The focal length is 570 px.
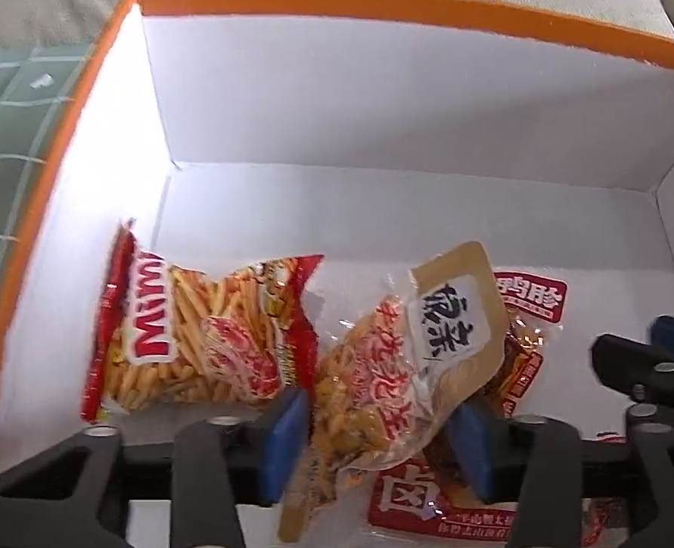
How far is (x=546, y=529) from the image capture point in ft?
0.21

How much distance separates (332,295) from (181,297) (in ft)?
0.27

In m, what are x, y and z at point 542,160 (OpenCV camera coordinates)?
(0.111, -0.062, 0.287)

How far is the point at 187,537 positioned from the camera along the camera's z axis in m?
0.07

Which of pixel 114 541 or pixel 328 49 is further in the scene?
pixel 328 49

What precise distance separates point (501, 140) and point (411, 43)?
0.259 feet

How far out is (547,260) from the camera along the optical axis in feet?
0.92

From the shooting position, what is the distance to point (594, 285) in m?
0.27

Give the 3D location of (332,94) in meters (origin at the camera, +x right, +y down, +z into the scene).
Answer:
(-0.003, -0.082, 0.251)

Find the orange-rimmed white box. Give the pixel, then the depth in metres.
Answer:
(451, 11), 0.211 metres

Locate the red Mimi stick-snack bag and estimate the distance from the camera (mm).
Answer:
(201, 344), 197 mm

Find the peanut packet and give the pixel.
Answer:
[375, 386]

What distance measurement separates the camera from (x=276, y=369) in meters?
0.21

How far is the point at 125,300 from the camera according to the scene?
20.5 centimetres

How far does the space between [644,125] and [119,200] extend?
25.7 centimetres

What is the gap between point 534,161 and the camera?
0.946ft

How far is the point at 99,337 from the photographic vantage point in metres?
0.19

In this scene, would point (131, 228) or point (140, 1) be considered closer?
point (140, 1)

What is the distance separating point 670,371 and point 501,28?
157 mm

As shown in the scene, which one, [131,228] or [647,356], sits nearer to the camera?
[647,356]
